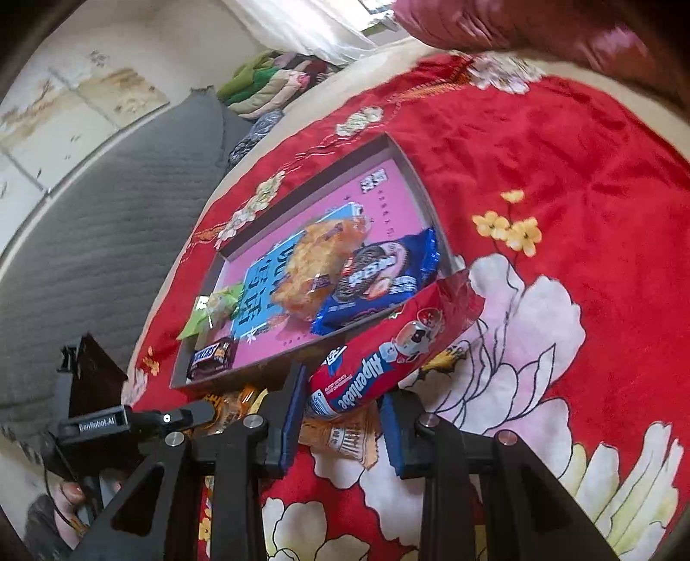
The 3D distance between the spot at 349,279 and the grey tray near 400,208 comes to 8.8 centimeters.
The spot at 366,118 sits 36.8 centimeters from the camera.
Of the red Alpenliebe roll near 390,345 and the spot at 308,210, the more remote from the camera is the spot at 308,210.
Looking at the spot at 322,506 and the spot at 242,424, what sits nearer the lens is the spot at 242,424.
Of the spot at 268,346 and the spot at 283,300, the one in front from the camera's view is the spot at 283,300.
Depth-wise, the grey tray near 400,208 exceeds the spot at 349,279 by 4.2 centimeters.
